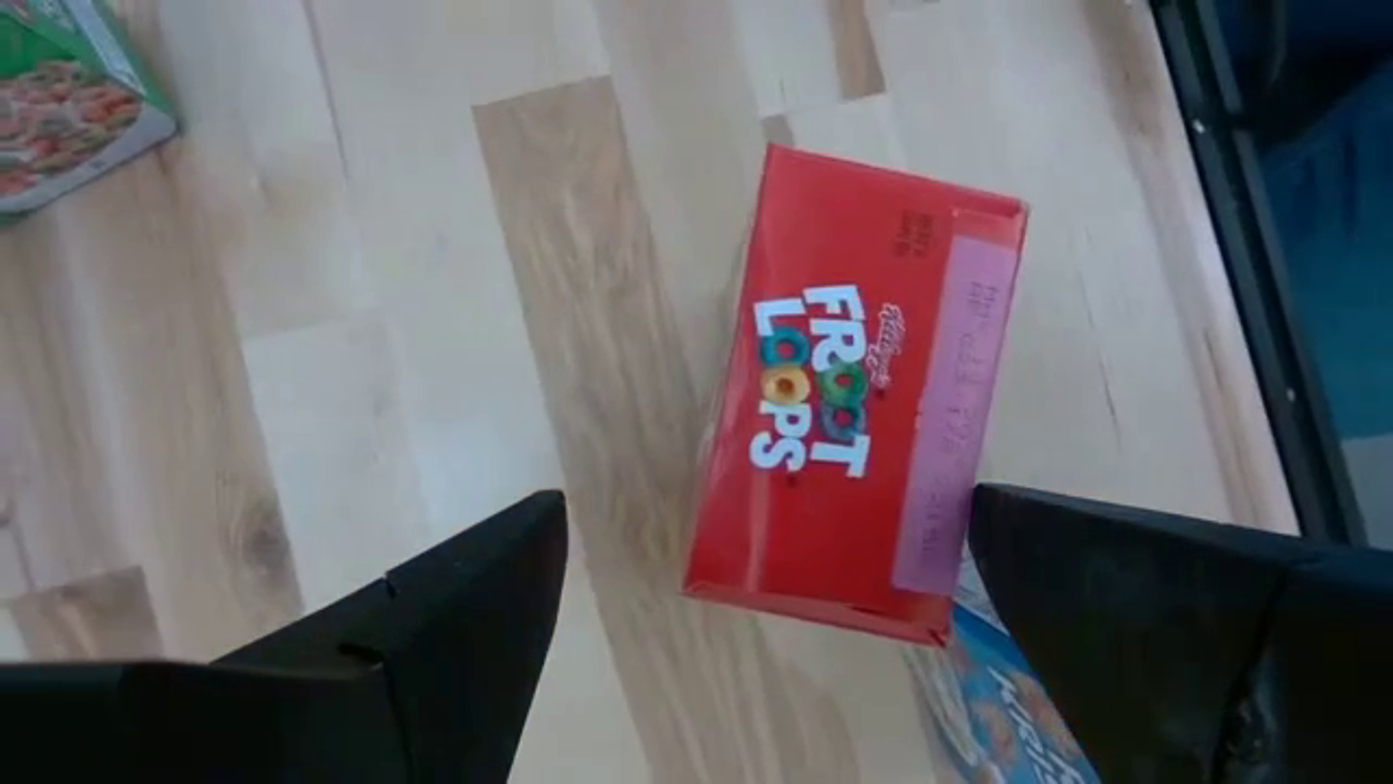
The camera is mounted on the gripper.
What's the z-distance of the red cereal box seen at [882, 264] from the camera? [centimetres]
About 11.1 centimetres.
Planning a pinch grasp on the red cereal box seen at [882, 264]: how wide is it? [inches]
About 1.6 inches.
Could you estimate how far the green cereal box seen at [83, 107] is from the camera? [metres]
About 0.194 metres.
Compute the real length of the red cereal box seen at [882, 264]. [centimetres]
About 7.1 centimetres.
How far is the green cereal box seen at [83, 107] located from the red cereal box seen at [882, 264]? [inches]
About 8.9 inches.
